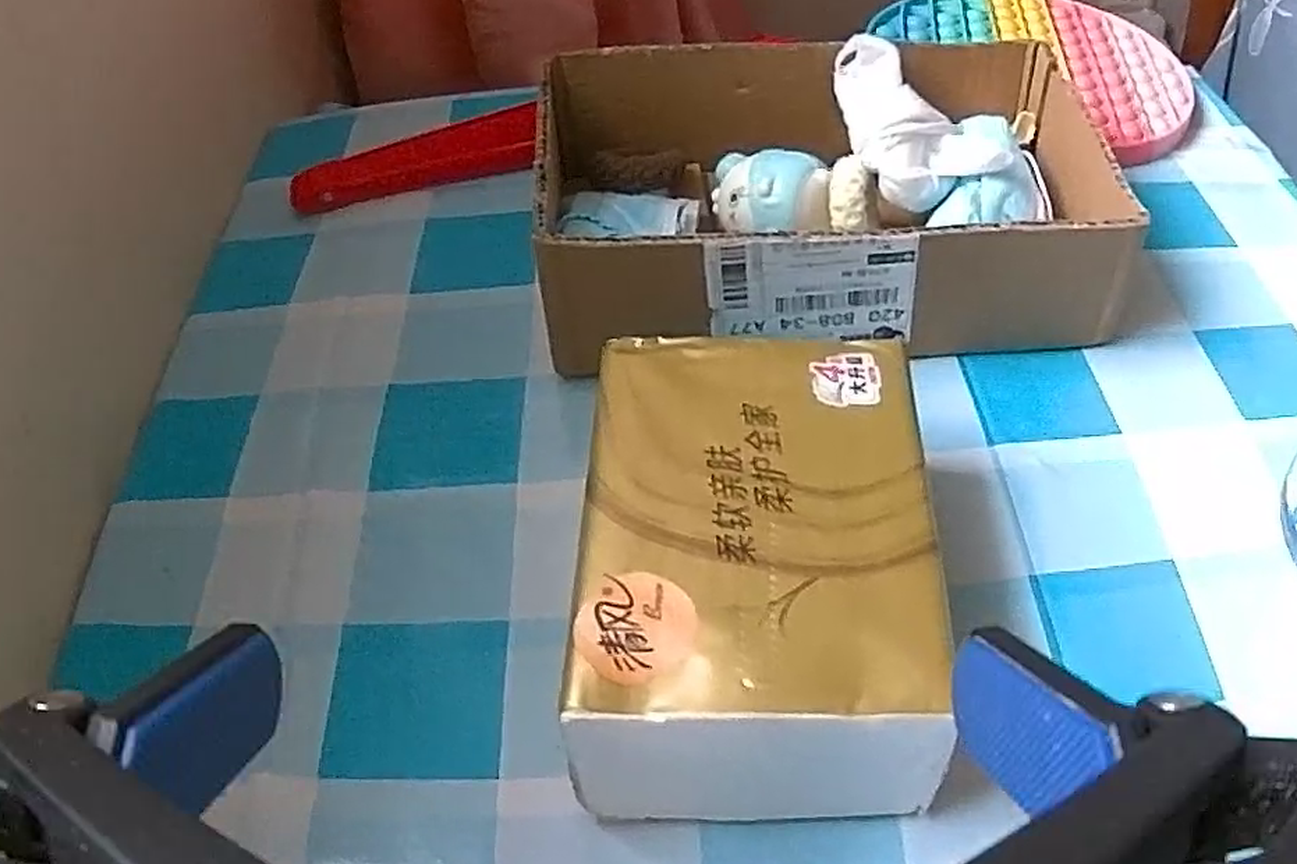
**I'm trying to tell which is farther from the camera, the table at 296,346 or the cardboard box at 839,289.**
table

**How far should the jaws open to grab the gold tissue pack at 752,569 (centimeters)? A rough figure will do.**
9

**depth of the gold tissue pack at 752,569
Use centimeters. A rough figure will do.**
25

